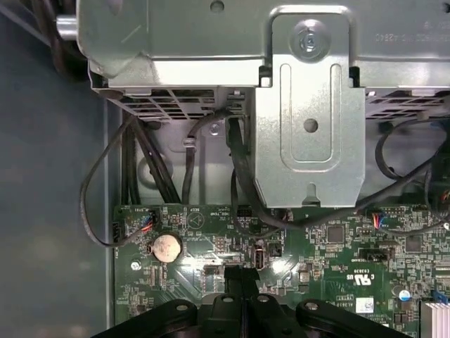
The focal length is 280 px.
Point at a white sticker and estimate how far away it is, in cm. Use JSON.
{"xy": [364, 304], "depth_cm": 20.8}
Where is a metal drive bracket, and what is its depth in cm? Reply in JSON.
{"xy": [310, 124], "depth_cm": 12.3}
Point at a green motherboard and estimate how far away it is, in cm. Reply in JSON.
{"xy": [375, 274], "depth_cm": 20.7}
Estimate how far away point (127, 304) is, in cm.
20.7
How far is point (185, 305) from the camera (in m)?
0.110
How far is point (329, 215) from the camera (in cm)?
19.9
